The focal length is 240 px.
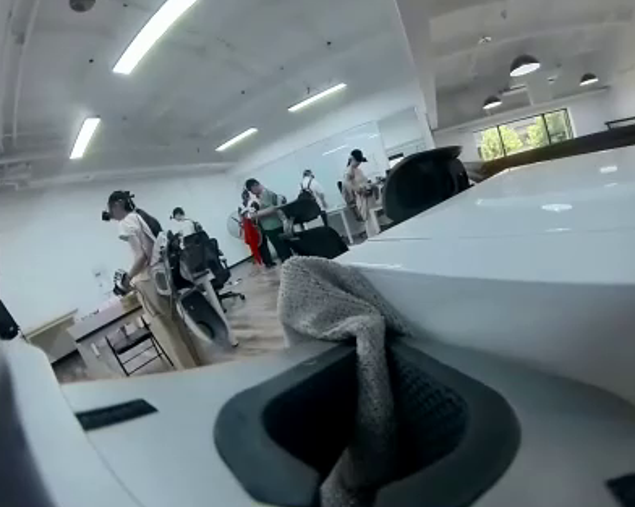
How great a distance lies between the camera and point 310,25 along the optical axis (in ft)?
9.459

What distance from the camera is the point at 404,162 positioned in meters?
0.547

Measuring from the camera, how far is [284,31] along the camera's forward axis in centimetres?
295.5

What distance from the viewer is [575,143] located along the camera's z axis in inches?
15.08

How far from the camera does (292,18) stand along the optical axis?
2702 mm

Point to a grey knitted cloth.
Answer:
(337, 308)
